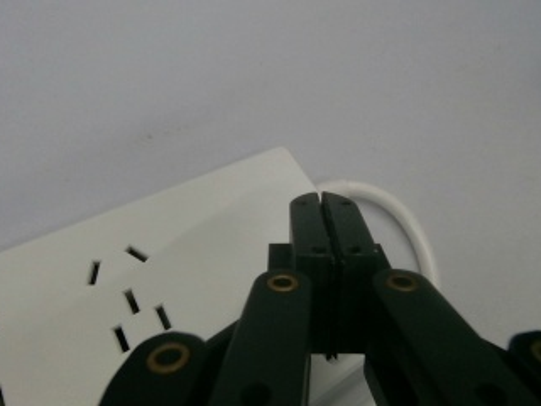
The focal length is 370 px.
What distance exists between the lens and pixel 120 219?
0.417ft

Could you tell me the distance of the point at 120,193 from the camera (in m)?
0.16

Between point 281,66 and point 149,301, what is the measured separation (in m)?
0.16

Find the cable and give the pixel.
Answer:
[408,222]

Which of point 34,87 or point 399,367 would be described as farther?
point 34,87

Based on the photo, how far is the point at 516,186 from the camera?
18.9cm

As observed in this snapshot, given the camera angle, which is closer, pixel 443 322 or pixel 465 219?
pixel 443 322

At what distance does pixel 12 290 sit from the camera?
0.364ft

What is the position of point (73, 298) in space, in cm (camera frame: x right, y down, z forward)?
(-5.9, 2.9, 11.2)

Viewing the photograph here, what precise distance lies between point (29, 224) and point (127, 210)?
0.166 feet

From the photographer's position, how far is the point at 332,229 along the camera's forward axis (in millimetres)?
89

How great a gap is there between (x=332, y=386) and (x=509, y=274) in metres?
0.12

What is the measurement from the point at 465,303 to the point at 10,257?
16.9 cm

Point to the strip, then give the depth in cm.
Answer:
(178,229), 12.8 cm

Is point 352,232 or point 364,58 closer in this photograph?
point 352,232

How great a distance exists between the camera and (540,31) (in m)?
0.28

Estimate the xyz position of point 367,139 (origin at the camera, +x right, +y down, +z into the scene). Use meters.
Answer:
(0.052, -0.034, 0.194)

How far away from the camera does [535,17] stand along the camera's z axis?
0.938ft

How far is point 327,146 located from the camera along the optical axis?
0.619 feet
